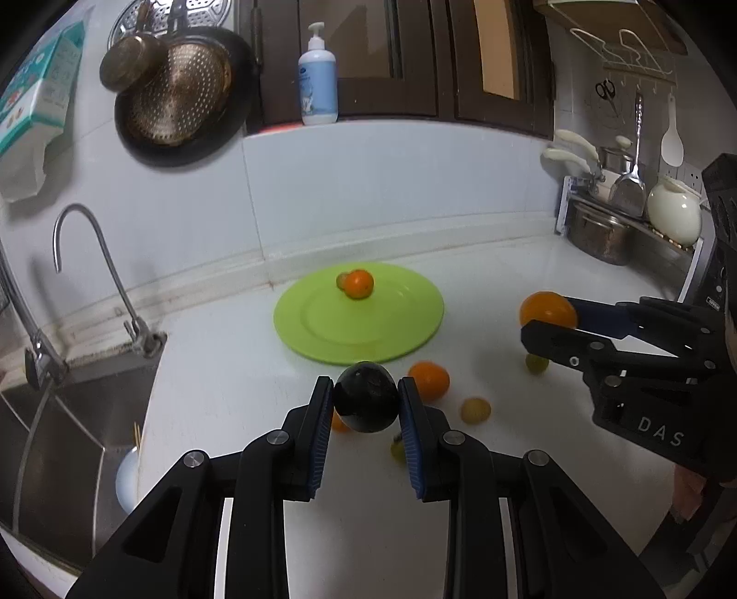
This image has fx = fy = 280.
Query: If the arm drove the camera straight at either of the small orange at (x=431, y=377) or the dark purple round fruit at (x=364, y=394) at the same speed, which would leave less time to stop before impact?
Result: the dark purple round fruit
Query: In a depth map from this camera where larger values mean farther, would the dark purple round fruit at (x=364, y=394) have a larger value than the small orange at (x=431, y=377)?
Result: no
